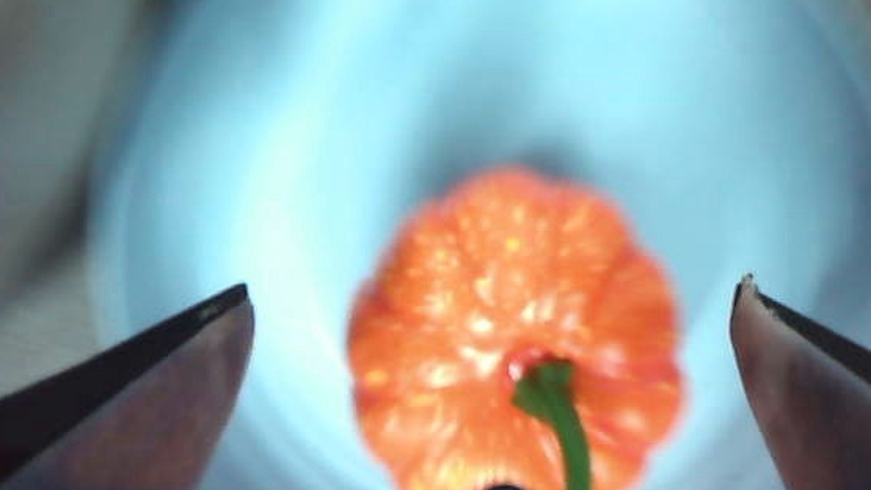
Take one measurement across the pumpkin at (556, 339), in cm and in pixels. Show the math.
Physical size ≈ 6.9 cm
Edges: (349, 359), (678, 328)
Size in pixels = sqrt((678 - 349)^2 + (359 - 328)^2) = 330 px
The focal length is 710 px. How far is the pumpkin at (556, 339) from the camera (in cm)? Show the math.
Depth = focal length * physical size / size in pixels = 710 * 6.9 / 330 = 14.8 cm
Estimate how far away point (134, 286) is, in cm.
18.1
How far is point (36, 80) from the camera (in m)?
0.141
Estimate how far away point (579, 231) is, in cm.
14.7
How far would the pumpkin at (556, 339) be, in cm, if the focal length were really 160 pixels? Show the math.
Depth = focal length * physical size / size in pixels = 160 * 6.9 / 330 = 3.3 cm
